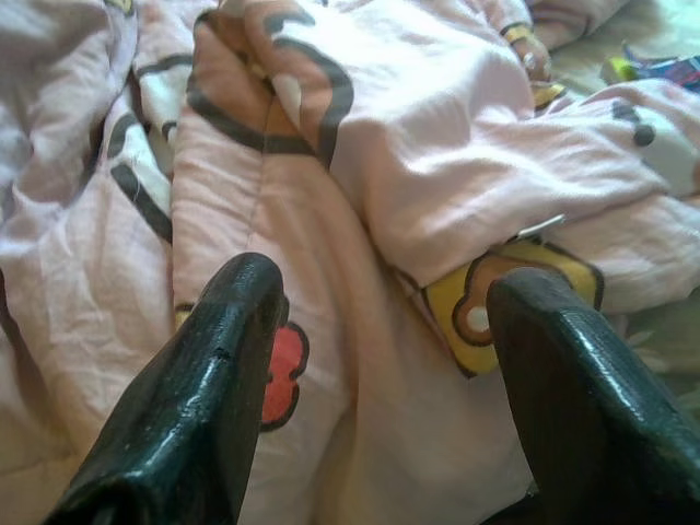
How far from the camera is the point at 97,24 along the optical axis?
0.26 m

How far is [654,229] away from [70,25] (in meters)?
0.31

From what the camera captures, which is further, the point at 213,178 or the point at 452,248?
the point at 213,178

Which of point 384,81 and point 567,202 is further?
point 384,81

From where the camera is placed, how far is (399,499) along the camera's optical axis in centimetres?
18.6

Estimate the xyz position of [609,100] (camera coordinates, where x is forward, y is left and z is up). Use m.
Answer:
(0.242, -0.144, 0.090)

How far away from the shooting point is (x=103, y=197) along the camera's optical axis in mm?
204

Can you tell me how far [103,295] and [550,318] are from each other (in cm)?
17.0

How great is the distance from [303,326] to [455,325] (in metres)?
0.06

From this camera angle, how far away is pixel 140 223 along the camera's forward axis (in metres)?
0.20

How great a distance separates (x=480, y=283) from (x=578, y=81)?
0.832ft

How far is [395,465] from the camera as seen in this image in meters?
0.18

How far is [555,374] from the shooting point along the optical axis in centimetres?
7.0

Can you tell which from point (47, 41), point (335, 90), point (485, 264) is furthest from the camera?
point (47, 41)

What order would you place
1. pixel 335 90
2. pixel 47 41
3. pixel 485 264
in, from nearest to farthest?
1. pixel 485 264
2. pixel 335 90
3. pixel 47 41

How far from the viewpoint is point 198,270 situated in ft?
0.60

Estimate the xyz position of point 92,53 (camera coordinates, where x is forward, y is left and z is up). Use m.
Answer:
(0.253, 0.149, 0.120)

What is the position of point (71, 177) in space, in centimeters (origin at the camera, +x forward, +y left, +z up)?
(21.6, 13.7, 4.1)

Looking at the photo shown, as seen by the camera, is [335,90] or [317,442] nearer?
[317,442]

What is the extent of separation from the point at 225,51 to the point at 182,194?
3.53 inches

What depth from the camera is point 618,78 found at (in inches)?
13.00

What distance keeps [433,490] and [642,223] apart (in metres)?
0.14

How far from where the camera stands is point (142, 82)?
0.26 m
